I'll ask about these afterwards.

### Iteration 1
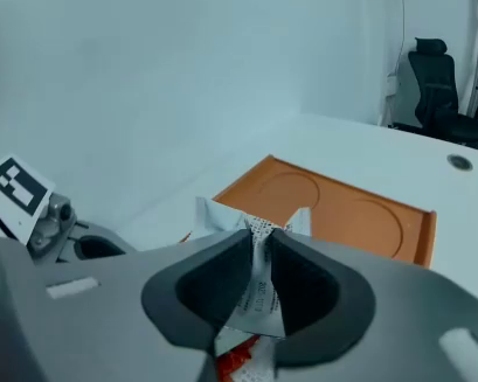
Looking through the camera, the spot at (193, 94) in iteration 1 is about 336 mm away.

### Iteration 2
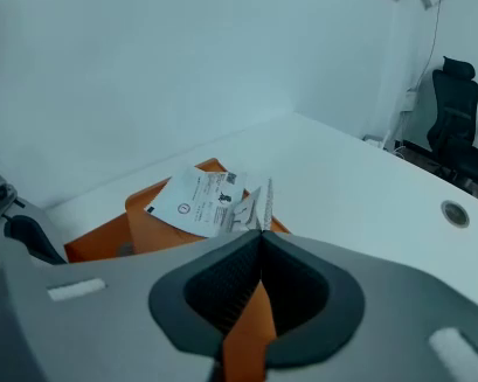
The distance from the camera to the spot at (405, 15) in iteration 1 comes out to 644 mm.
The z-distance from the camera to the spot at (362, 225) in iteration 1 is 168 mm.
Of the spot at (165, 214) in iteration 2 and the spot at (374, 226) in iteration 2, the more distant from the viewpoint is the spot at (374, 226) in iteration 2.
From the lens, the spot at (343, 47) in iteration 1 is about 604 mm away.
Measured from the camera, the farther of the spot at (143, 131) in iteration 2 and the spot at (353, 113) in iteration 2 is the spot at (353, 113) in iteration 2.
